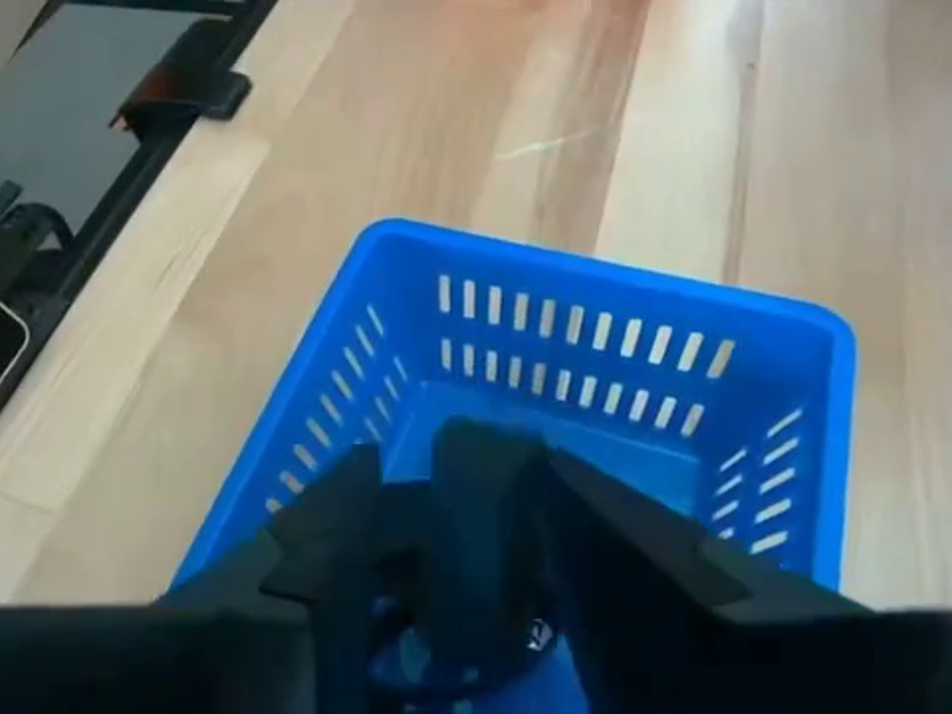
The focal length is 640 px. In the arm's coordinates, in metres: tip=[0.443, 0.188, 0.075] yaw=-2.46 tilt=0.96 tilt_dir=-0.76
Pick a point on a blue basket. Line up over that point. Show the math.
Blue basket: at (673, 375)
Spot straight below the gripper: (461, 468)
Gap right in the picture ~ 0.052 m
Gap up in the picture ~ 0.040 m
Picture right, in the arm's axes = (cos(yaw), sin(yaw)) = (cos(-2.46), sin(-2.46)) = (-0.777, -0.630)
Picture up, in the arm's axes = (-sin(yaw), cos(yaw)) = (0.630, -0.777)
Move = gap right * picture right + gap up * picture up = 0.052 * (-0.777, -0.630) + 0.040 * (0.630, -0.777) = (-0.015, -0.064) m
Goal = tip + move = (0.443, 0.188) + (-0.015, -0.064) = (0.428, 0.124) m
Distance to move = sqrt((-0.015)**2 + (-0.064)**2) = 0.066 m
Lined up before the move (within 0.02 m)? 0.066 >= 0.02, so no
